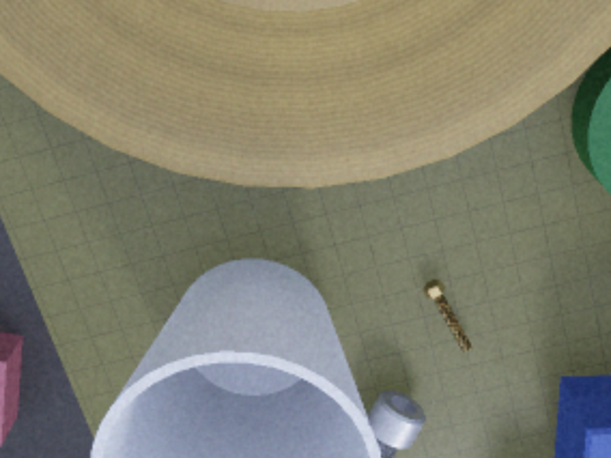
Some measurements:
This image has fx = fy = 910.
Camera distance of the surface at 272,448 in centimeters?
30.6 cm
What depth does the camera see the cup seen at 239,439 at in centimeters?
31.1 cm
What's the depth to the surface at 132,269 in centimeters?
31.7 cm
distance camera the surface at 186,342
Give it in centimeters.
24.4 cm
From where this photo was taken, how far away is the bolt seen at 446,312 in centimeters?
31.8 cm
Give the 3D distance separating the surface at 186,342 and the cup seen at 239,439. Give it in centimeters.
7.9 cm
